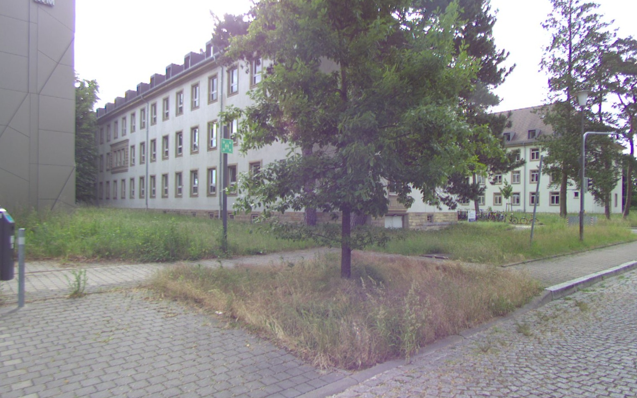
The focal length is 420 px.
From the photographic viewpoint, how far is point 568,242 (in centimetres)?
1436

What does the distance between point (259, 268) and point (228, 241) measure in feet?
12.1

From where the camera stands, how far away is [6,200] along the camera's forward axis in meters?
13.9

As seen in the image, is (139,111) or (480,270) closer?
(480,270)

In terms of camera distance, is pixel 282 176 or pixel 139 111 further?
pixel 139 111

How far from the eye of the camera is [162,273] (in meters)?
7.41

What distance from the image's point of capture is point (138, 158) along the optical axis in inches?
1688

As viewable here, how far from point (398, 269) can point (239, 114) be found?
4.26m

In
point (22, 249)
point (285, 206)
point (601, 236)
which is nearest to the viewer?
point (285, 206)

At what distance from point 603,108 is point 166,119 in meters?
41.3

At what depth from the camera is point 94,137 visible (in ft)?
154

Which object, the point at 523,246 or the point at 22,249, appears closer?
the point at 22,249

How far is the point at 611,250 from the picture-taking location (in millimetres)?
13786

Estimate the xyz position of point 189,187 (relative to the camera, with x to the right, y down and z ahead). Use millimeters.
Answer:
(-10760, -947, 34146)

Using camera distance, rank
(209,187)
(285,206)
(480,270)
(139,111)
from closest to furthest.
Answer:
(480,270) < (285,206) < (209,187) < (139,111)

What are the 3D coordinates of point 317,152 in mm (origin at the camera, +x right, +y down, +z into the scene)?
(-32, -788, 7310)

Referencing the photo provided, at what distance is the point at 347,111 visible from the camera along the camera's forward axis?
6799 millimetres

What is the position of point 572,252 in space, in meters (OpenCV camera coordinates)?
(7.68, 1.57, 12.91)

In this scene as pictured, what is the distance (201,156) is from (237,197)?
2644cm

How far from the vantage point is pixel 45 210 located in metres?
12.5

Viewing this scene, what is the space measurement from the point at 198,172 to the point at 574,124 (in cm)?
3545

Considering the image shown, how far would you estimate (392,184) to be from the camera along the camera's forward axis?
836 cm

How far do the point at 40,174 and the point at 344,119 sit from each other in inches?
526
